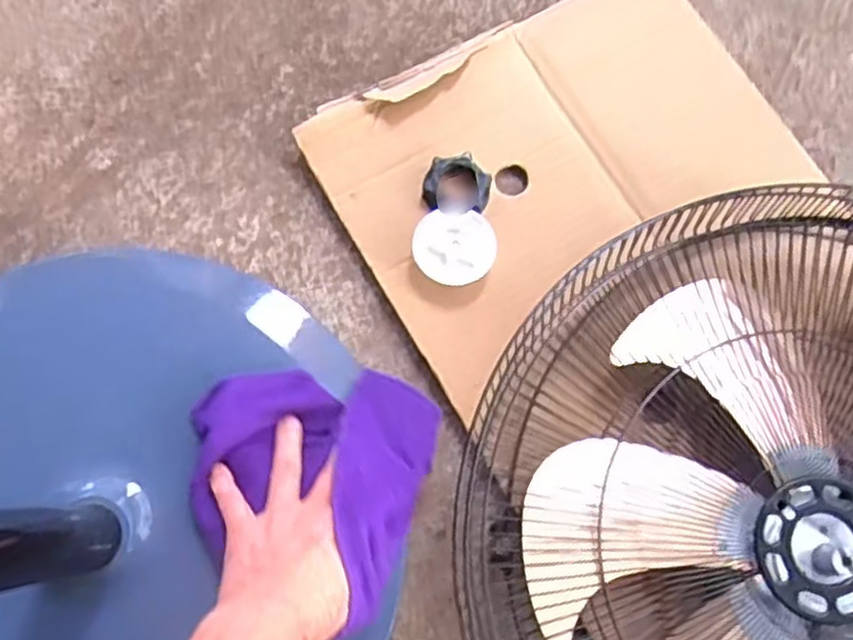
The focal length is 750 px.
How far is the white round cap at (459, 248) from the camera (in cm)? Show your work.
Edge pixels: (411, 248), (497, 248)
Physical size ≈ 6.7 cm
Apparent size = 497 − 411 = 86 px
Distance from the camera = focal length × physical size / apparent size = 750 × 6.7 / 86 = 58.4 cm
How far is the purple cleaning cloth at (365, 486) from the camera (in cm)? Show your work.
Edge pixels: (363, 370), (363, 626)
Physical size ≈ 17.2 cm
Apparent size = 626 − 370 = 256 px
Distance from the camera = focal length × physical size / apparent size = 750 × 17.2 / 256 = 50.4 cm
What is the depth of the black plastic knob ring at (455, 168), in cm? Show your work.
Edge pixels: (422, 182), (491, 182)
Physical size ≈ 5.6 cm
Apparent size = 491 − 422 = 69 px
Distance from the camera = focal length × physical size / apparent size = 750 × 5.6 / 69 = 60.9 cm
